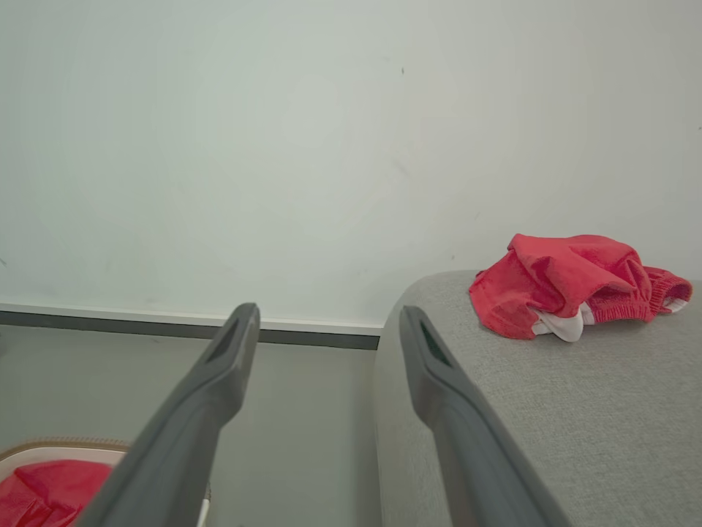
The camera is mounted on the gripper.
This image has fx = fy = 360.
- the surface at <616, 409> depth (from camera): 0.269 metres
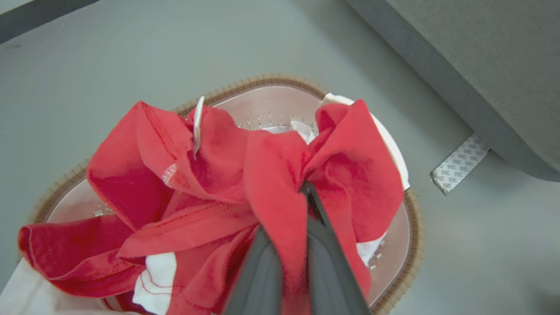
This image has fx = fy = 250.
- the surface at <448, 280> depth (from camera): 0.326 metres
